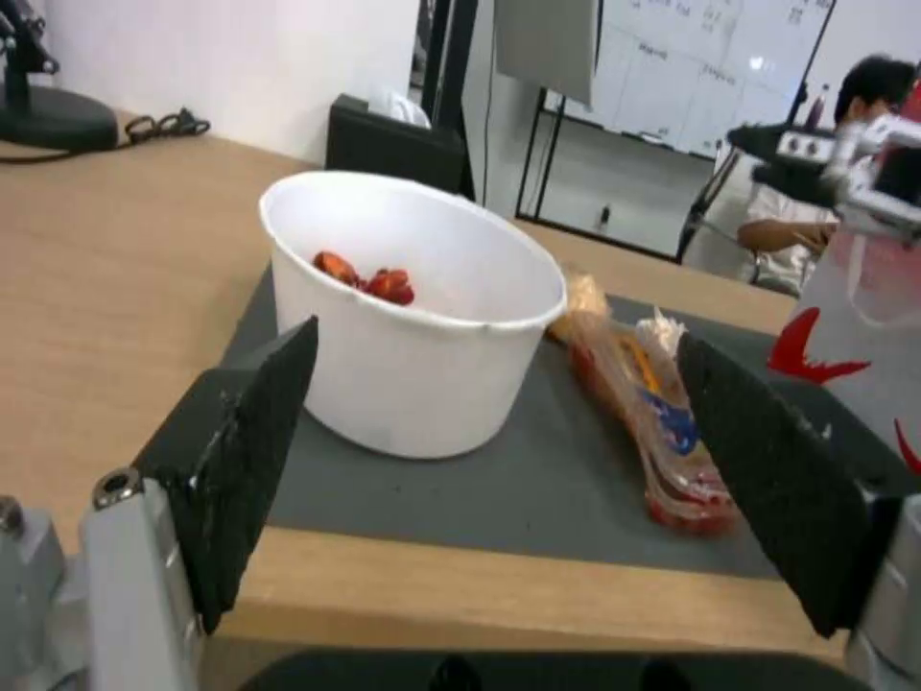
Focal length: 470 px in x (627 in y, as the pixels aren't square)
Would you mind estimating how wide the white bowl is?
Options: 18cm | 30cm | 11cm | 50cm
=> 18cm
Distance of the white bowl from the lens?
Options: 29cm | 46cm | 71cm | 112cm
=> 29cm
